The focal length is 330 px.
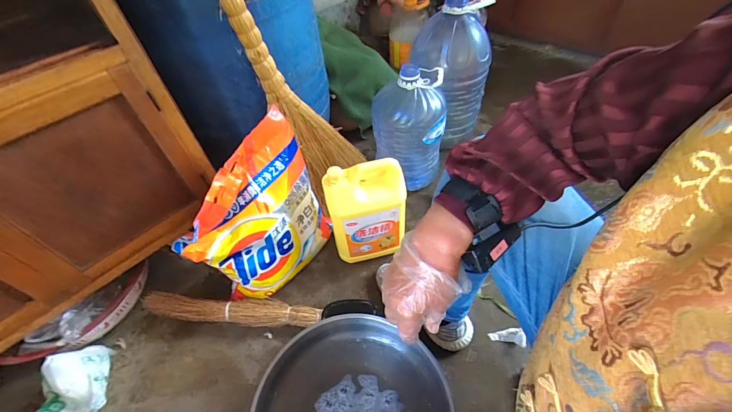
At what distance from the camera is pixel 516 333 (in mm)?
699

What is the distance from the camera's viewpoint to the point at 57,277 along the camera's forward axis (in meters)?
0.605

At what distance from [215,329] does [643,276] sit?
2.622 ft

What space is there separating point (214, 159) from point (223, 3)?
0.363 metres

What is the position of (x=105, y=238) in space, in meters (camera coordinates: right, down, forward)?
(-0.500, 0.062, 0.637)

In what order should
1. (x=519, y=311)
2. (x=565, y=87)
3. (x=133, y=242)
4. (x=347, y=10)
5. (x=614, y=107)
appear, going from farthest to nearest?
(x=347, y=10), (x=133, y=242), (x=519, y=311), (x=565, y=87), (x=614, y=107)

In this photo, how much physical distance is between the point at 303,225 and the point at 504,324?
0.499 meters

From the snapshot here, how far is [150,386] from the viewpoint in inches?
27.49

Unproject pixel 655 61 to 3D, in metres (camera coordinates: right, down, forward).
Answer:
(0.222, -0.111, 0.255)

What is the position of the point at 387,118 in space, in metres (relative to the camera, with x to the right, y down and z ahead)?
(0.055, -0.223, 0.842)

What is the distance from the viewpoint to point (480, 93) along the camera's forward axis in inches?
39.00

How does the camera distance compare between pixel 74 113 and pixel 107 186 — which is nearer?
pixel 74 113

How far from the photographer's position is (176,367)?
719 millimetres

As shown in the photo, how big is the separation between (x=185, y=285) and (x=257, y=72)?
1.843ft

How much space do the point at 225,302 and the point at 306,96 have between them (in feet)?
1.760

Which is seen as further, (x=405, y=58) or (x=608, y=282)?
(x=405, y=58)

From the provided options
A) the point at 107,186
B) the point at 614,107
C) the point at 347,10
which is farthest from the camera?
the point at 347,10

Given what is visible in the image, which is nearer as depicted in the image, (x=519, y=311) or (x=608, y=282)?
(x=608, y=282)

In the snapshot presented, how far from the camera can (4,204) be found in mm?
508

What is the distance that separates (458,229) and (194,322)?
2.221 feet

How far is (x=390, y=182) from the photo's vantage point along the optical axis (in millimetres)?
706

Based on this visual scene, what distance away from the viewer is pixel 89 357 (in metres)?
0.678

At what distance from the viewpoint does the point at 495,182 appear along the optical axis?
1.152 ft
